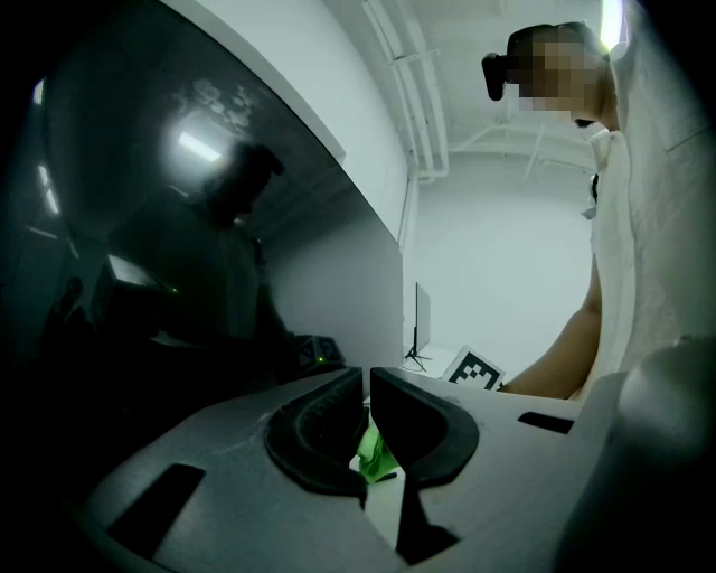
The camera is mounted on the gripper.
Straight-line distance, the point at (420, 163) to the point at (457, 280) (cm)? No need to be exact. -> 145 cm.
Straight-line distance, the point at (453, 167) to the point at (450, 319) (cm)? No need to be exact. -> 205 cm.
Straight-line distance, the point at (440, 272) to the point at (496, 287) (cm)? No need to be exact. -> 60 cm.
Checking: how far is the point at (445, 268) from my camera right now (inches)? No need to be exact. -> 67 in.
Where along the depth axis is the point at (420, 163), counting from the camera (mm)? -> 1740 mm.
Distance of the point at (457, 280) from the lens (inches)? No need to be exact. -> 64 in.
